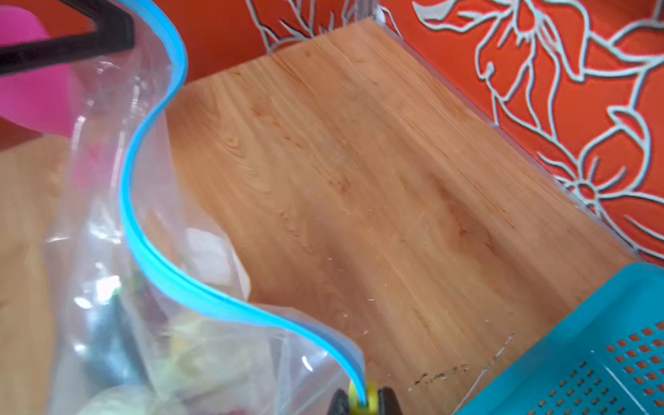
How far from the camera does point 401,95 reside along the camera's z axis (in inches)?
20.68

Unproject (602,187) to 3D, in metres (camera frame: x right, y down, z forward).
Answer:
(0.353, -0.025, 0.397)

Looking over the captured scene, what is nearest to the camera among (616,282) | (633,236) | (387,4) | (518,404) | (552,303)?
(616,282)

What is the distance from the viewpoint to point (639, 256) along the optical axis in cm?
37.4

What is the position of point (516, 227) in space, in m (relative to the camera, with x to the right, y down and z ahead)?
(0.234, 0.023, 0.394)

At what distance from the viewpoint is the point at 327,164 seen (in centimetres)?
45.8

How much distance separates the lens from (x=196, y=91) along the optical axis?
54.1cm

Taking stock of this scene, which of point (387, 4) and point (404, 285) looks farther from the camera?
point (387, 4)

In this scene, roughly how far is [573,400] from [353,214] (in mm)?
292

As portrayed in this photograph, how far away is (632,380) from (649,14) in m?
0.333

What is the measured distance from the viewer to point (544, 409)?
28.9 centimetres

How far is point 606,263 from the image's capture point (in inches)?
14.31

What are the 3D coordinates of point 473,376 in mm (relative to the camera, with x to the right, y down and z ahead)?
(141, 157, 311)

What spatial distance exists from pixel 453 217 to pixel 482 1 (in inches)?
11.53

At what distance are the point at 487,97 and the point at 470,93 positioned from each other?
0.115 feet

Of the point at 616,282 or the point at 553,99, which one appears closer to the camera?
the point at 616,282

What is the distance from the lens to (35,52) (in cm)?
16.1

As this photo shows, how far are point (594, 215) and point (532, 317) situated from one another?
7.45 inches

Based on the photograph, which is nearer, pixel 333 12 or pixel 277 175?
pixel 277 175

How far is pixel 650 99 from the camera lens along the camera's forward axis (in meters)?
0.320

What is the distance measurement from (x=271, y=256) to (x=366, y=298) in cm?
11.8

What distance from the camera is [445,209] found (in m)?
0.413

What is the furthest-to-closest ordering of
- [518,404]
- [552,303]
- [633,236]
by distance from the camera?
1. [633,236]
2. [552,303]
3. [518,404]
